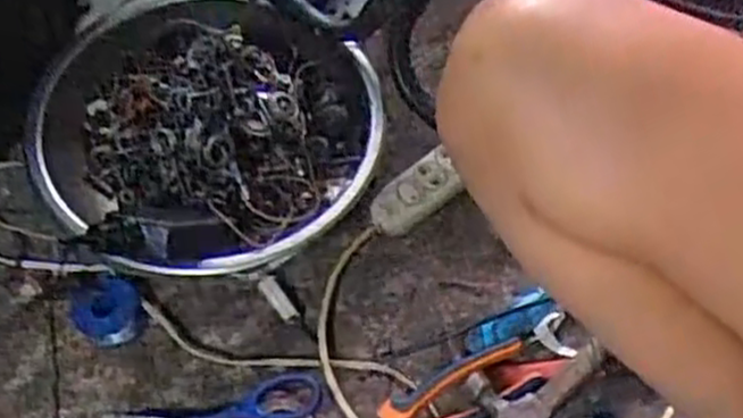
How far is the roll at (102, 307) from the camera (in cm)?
74.3
